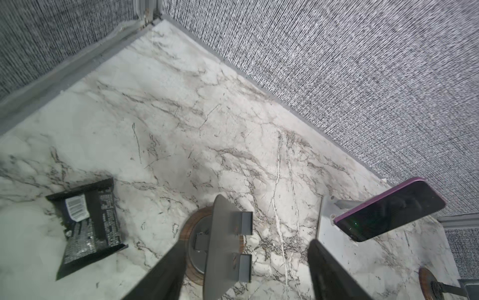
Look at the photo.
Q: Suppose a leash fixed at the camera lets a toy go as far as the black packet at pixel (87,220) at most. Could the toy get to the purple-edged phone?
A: no
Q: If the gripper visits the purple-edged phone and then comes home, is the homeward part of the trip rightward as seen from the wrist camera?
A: no
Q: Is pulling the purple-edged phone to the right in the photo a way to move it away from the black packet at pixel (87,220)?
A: yes
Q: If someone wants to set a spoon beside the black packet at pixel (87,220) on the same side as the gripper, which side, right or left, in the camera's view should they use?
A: right
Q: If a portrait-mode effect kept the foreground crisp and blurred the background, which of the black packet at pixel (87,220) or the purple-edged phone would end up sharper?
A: the black packet
